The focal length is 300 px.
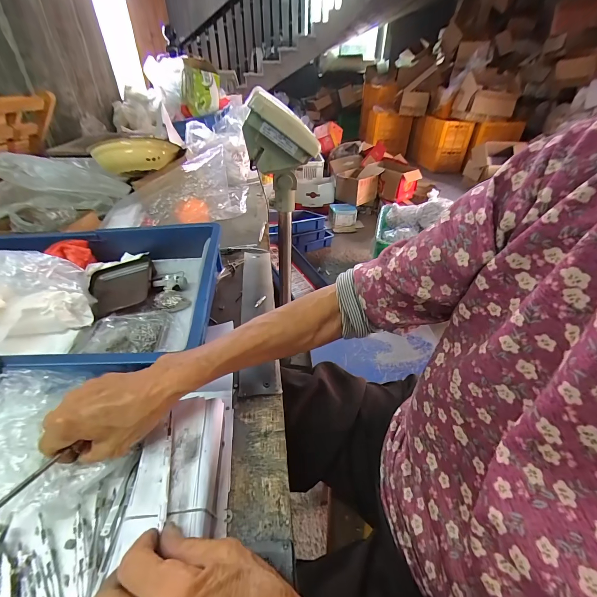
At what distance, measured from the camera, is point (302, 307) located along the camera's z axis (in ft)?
1.066

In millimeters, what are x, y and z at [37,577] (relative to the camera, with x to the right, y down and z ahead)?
(-195, 208, 224)

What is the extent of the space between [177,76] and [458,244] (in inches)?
94.05

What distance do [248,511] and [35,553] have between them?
16.6cm

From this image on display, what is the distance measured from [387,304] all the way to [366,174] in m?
2.298

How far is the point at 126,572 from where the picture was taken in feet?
0.542

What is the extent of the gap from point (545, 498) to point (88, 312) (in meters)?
0.505

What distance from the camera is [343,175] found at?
2.388 meters

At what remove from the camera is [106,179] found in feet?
2.414

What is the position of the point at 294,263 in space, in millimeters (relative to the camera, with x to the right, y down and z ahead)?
(-26, -203, 1718)

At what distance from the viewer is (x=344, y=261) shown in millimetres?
2013

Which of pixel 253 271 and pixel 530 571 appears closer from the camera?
pixel 530 571

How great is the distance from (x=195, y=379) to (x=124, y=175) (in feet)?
2.587

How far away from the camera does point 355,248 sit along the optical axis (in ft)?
7.048

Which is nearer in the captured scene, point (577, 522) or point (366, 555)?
point (577, 522)

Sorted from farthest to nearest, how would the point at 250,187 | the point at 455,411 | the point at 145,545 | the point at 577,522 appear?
the point at 250,187 > the point at 455,411 > the point at 145,545 > the point at 577,522

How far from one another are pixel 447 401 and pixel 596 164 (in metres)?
0.188

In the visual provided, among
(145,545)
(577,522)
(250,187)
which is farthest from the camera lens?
(250,187)

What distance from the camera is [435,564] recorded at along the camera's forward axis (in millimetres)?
249

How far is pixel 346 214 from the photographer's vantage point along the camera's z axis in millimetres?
2395

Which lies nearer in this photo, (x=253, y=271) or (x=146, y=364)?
(x=146, y=364)

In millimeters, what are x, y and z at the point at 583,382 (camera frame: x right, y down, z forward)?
(146, 43, 153)

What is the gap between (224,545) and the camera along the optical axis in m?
0.188
